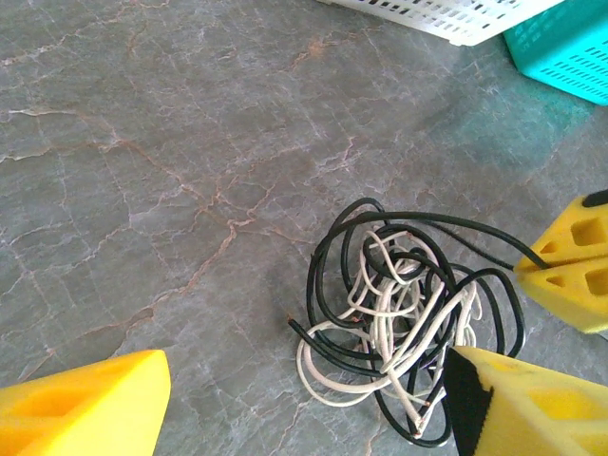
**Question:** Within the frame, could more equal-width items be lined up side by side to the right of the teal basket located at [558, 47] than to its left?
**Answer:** No.

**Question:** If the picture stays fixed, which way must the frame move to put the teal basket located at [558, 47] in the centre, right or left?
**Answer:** Right.

